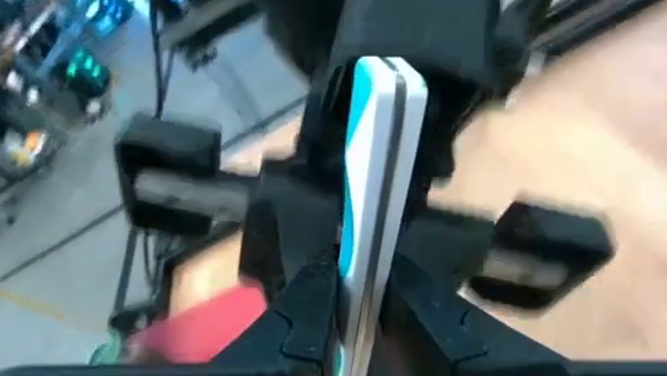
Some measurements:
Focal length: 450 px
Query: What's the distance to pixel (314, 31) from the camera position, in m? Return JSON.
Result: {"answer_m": 0.196}
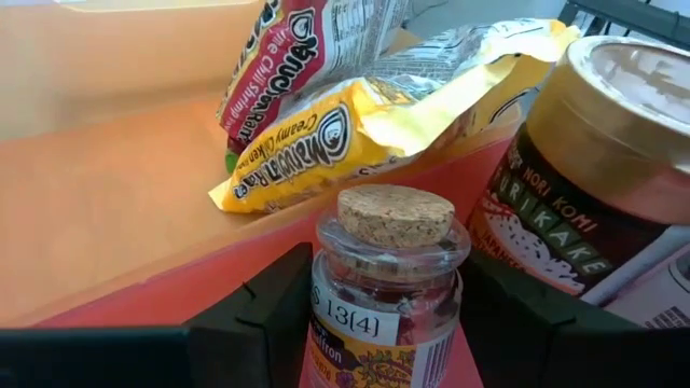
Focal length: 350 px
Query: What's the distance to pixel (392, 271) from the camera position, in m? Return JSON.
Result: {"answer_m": 0.077}
